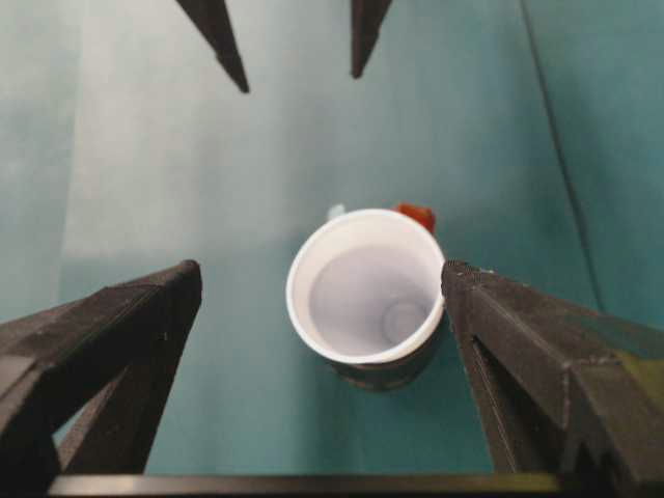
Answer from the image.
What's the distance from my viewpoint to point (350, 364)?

33cm

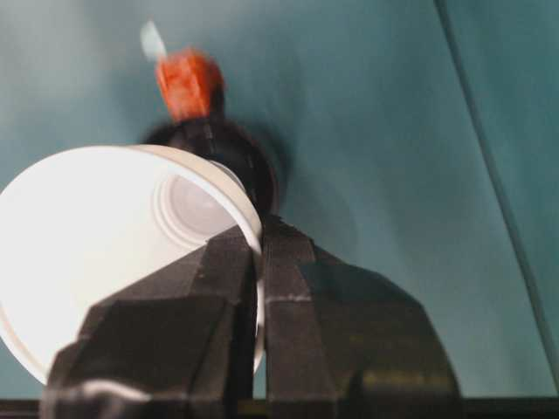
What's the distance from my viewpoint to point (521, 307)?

32cm

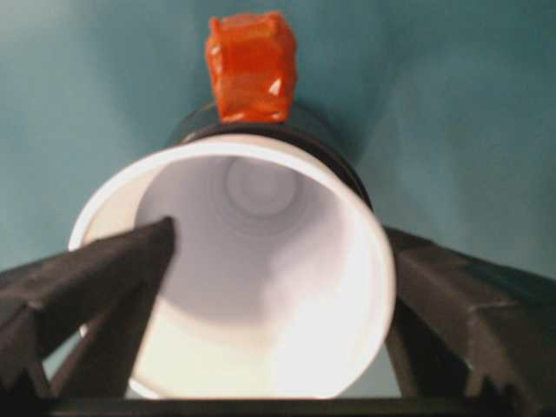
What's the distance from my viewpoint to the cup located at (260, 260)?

19cm

